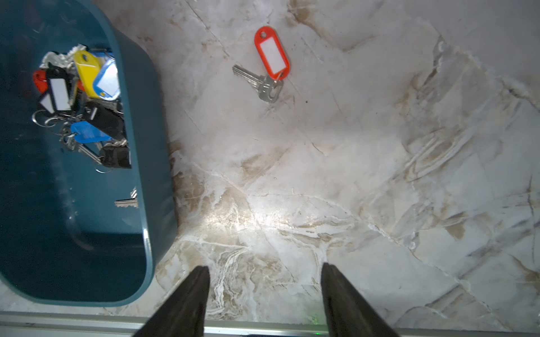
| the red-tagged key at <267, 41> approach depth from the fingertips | 6.0in |
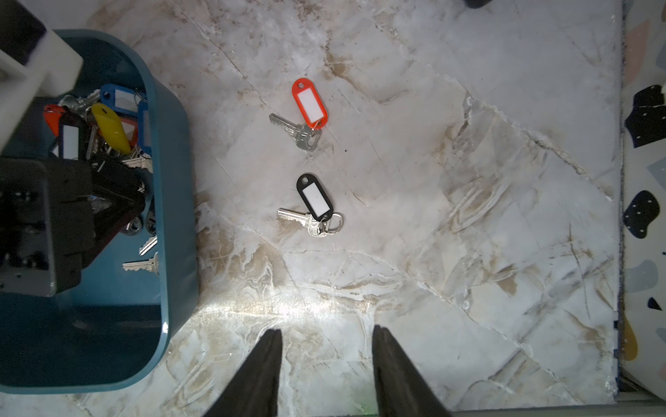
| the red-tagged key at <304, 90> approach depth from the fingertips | 7.4in |
